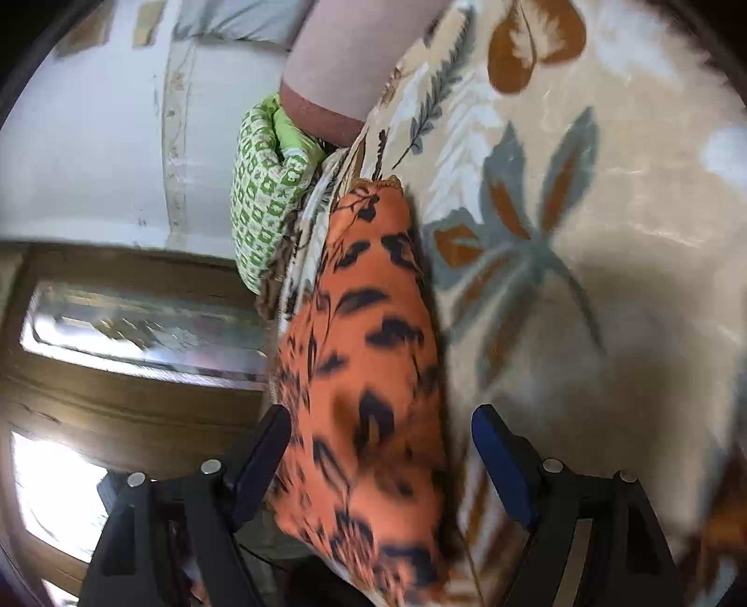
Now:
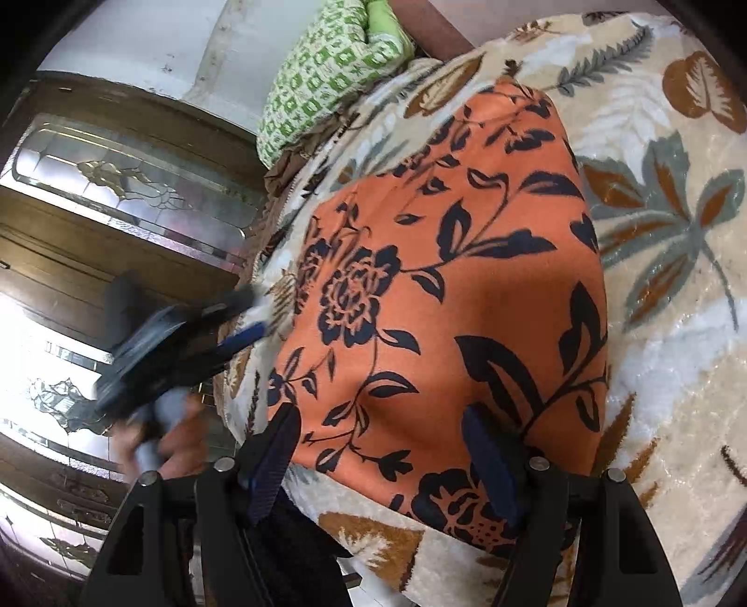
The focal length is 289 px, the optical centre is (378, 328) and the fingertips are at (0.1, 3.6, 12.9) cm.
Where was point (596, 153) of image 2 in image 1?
[442, 210]
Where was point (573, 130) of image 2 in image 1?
[424, 194]
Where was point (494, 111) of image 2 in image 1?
[340, 228]
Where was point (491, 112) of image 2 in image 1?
[338, 229]
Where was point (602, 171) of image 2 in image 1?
[447, 229]
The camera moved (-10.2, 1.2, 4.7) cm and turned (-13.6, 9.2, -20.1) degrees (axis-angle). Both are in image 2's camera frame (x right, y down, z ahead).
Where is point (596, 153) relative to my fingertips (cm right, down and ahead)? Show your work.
Match in image 1: (442, 210)
Lens distortion: too large to triangulate
Depth by eye ≈ 12.9 cm
Right of the camera ≈ 15.3 cm
Down from the camera ≈ -12.3 cm
From the fingertips = (right, down, depth) - fingertips = (15.3, -12.3, 12.9) - (0.1, 3.6, 12.9) = (15.2, -15.9, 0.0) cm
Would closing now pinch that exact spot? no
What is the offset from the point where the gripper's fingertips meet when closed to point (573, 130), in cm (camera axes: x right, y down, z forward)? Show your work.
Match in image 1: (424, 194)
Lens distortion: too large to triangulate
Depth by eye ≈ 14.4 cm
Right of the camera ≈ 15.2 cm
Down from the camera ≈ -15.5 cm
From the fingertips = (right, down, depth) - fingertips = (15.2, -15.5, 14.4) - (0.1, 3.6, 12.9) = (15.1, -19.1, 1.5) cm
Would closing now pinch that exact spot? no
